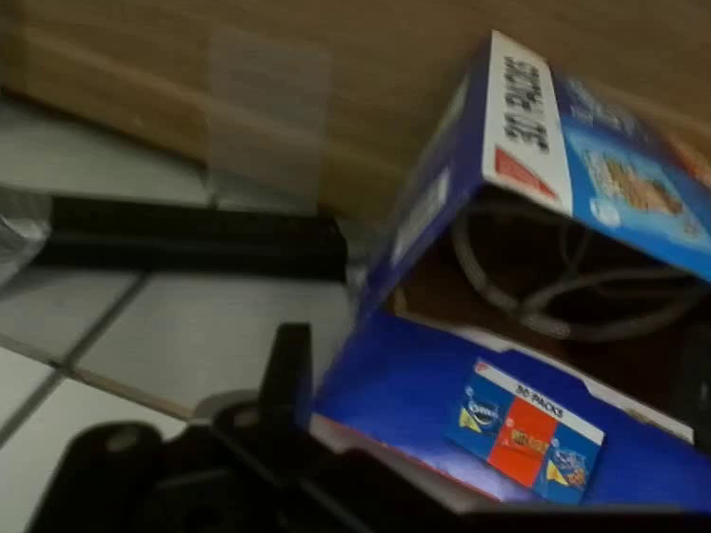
Which lies at a shorter distance from the camera: the point at (192, 37) or the point at (39, 295)?
=> The point at (39, 295) is closer.
Distance from camera: which is greater, the point at (254, 382) or the point at (31, 463)?
=> The point at (254, 382) is further away.
Checking: how far is the point at (419, 21) from my camera right now?
=> 48.5 cm or so.
